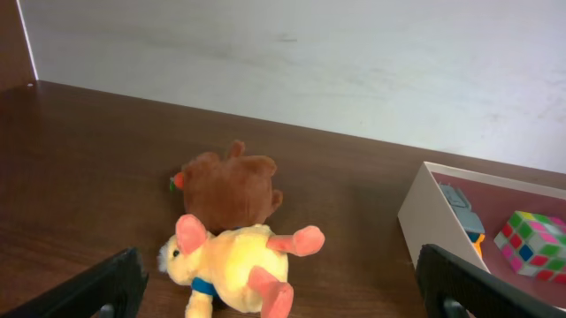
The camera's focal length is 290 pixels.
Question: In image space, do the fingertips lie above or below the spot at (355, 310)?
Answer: In the shot, the fingertips are above the spot at (355, 310).

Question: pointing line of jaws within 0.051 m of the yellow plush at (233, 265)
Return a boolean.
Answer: false

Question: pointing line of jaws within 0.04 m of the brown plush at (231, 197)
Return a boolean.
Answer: false

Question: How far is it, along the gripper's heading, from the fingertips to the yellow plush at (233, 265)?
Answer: The yellow plush at (233, 265) is 0.090 m ahead.

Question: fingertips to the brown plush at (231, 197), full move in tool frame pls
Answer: Move 0.052 m to the left, 0.089 m down and 0.172 m forward.

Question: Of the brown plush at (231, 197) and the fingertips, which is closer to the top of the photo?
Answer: The brown plush at (231, 197) is nearer the top of the photo than the fingertips.

